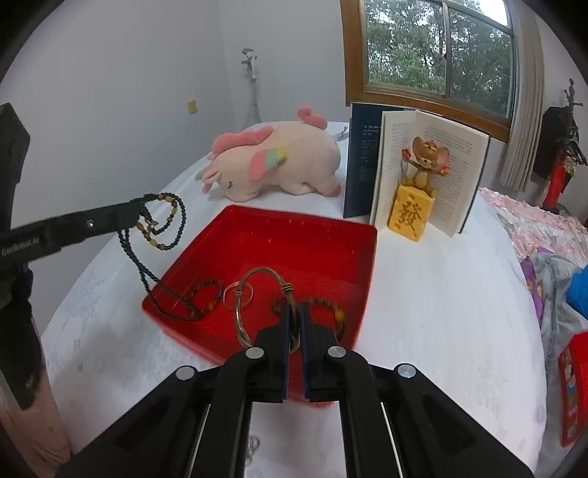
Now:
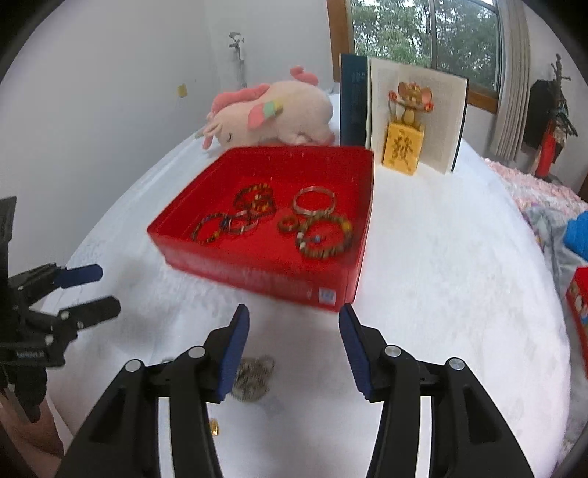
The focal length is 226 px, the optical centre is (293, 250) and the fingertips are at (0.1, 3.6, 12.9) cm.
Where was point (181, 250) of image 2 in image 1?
[174, 327]
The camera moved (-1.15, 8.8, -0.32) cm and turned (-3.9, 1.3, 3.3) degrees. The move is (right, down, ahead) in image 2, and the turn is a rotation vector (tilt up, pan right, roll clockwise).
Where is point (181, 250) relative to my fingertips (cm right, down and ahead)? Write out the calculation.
In image 1: (174, 327)
Lens distortion: too large to triangulate
Estimated depth ≈ 22.5 cm
Right of the camera ≈ -12.2 cm
Down from the camera ≈ -0.1 cm
Offset = (right, down, depth) − fingertips = (-12.2, -0.1, 22.5) − (0.1, 3.6, 12.9) = (-12.3, -3.7, 9.6) cm
If I closed now, would that point be between the fingertips? no
